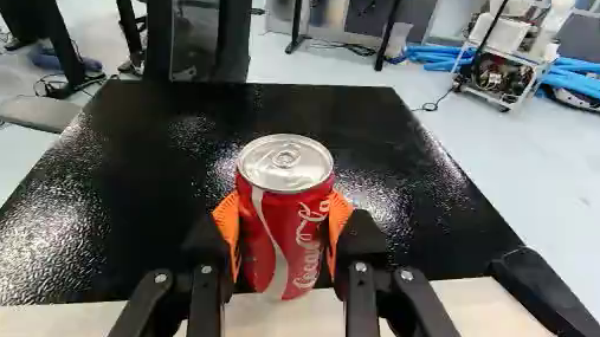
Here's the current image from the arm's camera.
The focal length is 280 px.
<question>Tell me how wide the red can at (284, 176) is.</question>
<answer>0.048 m</answer>
